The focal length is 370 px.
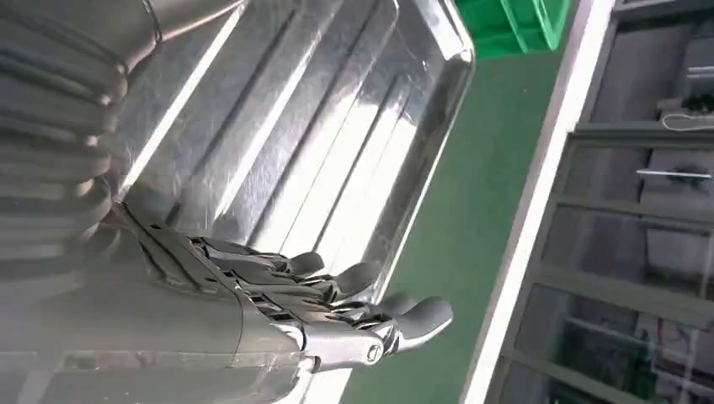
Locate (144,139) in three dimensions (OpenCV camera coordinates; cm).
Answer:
(-9.3, -2.8, 15.8)

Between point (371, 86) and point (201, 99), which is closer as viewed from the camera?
point (201, 99)

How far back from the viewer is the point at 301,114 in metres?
0.213

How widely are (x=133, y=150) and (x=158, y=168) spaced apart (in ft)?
0.041

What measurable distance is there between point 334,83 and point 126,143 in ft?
0.399

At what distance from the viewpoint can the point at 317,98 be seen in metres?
0.219

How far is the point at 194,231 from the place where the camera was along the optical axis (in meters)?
0.177

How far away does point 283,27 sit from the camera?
197mm

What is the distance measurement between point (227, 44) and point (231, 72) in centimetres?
1.3

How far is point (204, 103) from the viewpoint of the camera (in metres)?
0.173

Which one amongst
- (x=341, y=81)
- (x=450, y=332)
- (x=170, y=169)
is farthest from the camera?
(x=450, y=332)

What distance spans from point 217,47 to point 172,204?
0.256 feet

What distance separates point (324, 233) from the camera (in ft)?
0.768

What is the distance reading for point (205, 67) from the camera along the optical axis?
0.172 meters

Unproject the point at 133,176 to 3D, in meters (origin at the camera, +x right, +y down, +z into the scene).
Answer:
(-0.097, -0.012, 0.156)

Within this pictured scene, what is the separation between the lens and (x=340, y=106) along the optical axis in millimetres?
232

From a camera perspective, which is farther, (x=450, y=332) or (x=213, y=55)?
(x=450, y=332)

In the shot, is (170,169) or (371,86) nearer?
(170,169)

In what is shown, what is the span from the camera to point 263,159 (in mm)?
199

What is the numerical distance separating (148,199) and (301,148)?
0.087 metres

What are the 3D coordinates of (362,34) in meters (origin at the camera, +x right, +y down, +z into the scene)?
(0.003, -0.111, 0.237)

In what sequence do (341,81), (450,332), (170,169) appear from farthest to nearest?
(450,332), (341,81), (170,169)

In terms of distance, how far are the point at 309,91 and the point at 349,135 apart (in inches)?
1.60
